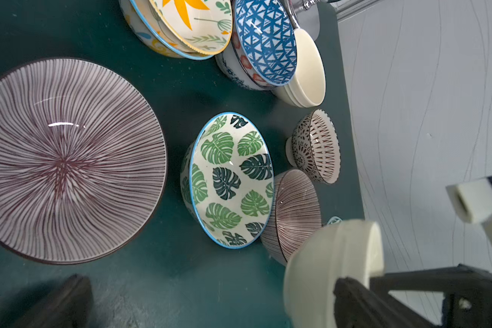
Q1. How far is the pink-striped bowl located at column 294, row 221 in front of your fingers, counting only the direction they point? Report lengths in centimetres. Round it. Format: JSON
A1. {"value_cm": 21}

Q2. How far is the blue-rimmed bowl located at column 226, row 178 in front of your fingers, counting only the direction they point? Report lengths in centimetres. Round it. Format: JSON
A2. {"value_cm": 19}

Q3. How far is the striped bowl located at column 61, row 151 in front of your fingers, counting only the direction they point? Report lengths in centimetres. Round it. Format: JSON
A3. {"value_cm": 10}

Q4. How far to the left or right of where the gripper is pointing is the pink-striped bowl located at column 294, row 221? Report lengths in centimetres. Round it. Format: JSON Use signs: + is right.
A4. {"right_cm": 11}

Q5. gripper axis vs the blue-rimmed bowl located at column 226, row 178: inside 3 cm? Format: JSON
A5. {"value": false}

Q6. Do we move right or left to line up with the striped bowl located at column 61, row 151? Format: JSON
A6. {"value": "left"}

